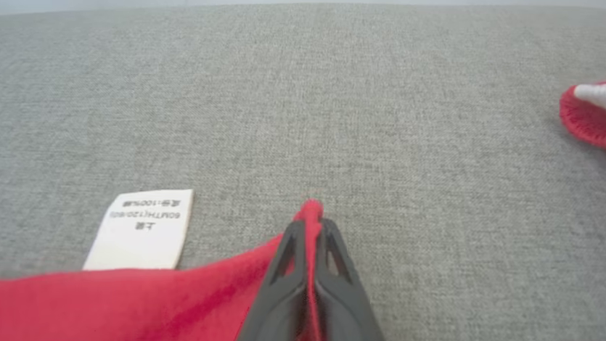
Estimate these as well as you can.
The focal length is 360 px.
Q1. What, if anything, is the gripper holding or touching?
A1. The gripper is touching a piece of red fabric.

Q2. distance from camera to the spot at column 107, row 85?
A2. About 18.5 cm.

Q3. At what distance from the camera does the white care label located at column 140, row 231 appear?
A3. It's about 11.8 cm away.

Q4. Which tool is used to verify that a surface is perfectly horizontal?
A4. A spirit level

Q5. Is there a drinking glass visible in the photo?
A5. No, there is not.

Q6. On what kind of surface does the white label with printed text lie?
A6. The white label lies on a grey, fabric-like surface.

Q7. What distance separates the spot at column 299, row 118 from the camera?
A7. The depth is 15.5 cm.

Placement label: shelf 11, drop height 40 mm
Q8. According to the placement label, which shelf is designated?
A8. Shelf 11

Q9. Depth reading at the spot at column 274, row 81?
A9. Estimated at 17.7 cm.

